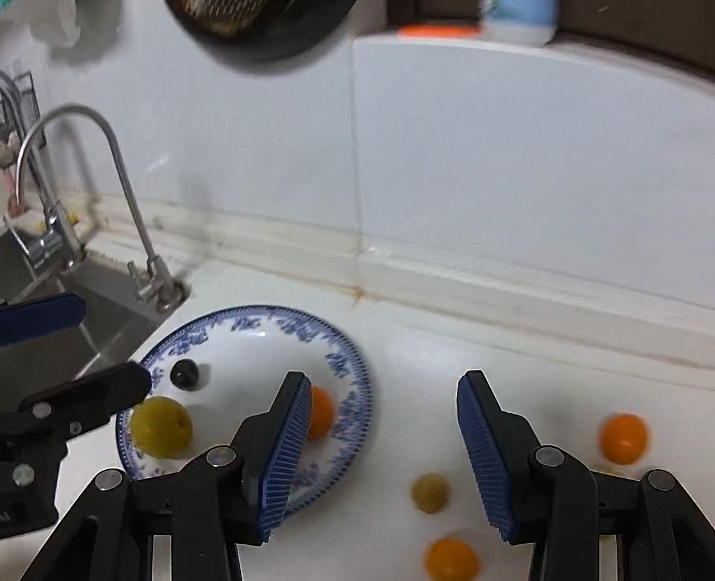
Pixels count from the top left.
Q: the depth at the surface at (526, 385), in cm? Return JSON.
A: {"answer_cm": 30.4}
Q: The surface at (493, 133) vs the surface at (302, 317), which is nearer the lens? Return JSON.
A: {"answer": "surface at (493, 133)"}
Q: Which would the camera see as farther away: the surface at (272, 385) or the surface at (219, 261)? Return JSON.
A: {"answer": "surface at (219, 261)"}
Q: What is the distance between the camera and the surface at (564, 313), in cm? Return JSON.
A: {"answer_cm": 32.1}
Q: Depth estimate for the surface at (701, 327), please. (Unit: cm) Return JSON.
A: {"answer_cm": 26.6}
